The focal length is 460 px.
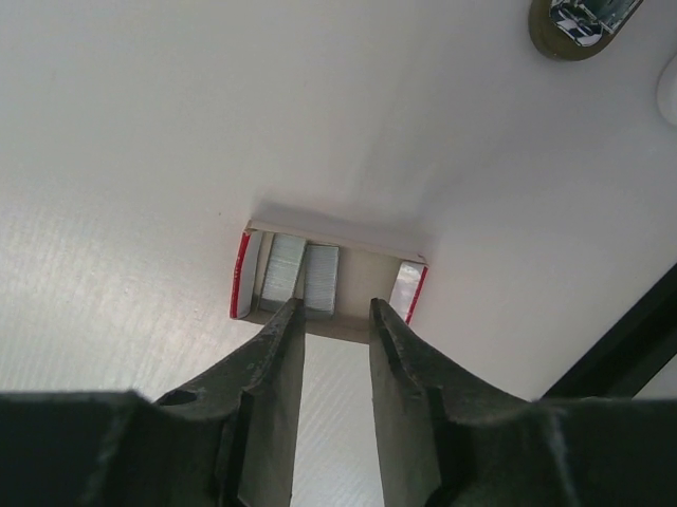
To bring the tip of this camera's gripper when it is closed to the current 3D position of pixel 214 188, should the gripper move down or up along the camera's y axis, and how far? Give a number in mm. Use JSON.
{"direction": "up", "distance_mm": 41}

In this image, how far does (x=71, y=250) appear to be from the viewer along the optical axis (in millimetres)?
173

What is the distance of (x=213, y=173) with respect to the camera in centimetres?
16.3

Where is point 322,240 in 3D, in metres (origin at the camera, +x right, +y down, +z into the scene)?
(-0.006, -0.005, 0.169)

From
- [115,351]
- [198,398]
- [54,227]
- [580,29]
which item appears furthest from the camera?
[115,351]

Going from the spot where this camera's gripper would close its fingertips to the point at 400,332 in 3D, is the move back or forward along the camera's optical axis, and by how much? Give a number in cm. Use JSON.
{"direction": "back", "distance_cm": 4.1}

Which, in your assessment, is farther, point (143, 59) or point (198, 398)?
point (143, 59)

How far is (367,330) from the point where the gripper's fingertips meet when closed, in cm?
3.9

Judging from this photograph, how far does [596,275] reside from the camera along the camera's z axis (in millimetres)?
179

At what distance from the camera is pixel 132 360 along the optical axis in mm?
191

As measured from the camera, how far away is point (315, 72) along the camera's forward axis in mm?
151

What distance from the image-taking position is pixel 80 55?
0.148 meters

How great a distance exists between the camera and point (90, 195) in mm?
165

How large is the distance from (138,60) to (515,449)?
6.27 inches

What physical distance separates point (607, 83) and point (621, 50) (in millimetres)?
11

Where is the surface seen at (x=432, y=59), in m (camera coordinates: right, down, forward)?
(0.031, -0.064, 0.150)

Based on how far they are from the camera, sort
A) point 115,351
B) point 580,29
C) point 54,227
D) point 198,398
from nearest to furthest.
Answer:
1. point 198,398
2. point 580,29
3. point 54,227
4. point 115,351

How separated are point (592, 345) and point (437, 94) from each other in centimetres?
12.5

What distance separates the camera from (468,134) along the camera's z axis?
0.159 meters

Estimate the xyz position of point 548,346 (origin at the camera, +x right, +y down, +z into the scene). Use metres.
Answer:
(0.089, 0.040, 0.191)

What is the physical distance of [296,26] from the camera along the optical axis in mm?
146

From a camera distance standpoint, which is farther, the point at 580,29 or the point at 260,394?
the point at 580,29

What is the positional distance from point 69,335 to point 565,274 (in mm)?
203

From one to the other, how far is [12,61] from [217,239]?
0.287ft

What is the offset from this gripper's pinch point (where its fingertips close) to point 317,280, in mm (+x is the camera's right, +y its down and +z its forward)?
(-7, -7, 27)

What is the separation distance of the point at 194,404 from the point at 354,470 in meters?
0.171
